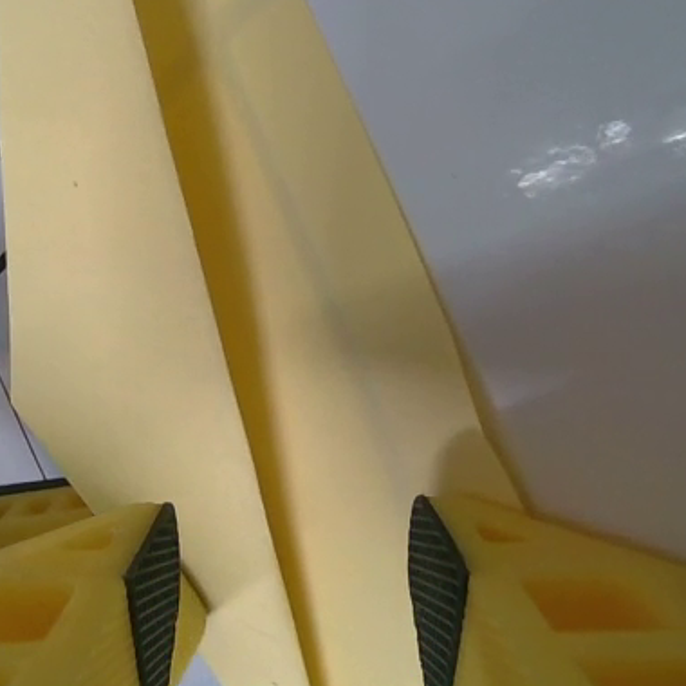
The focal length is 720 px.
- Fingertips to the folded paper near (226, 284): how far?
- approximately 4.3 centimetres
